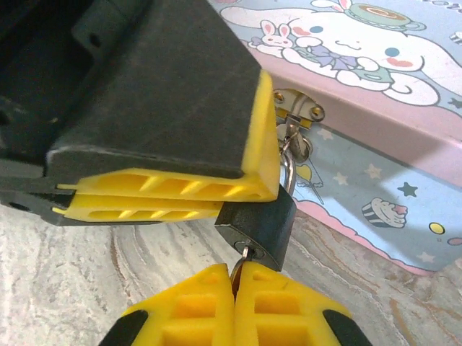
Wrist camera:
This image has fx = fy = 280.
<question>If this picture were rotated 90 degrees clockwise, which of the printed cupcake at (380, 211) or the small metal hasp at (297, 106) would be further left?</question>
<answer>the printed cupcake</answer>
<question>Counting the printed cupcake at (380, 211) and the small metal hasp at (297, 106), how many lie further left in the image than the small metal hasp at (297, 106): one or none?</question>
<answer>none</answer>
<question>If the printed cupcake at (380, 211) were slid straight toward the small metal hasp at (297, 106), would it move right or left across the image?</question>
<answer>left</answer>
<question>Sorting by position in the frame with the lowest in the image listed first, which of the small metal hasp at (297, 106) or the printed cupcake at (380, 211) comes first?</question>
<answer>the printed cupcake</answer>
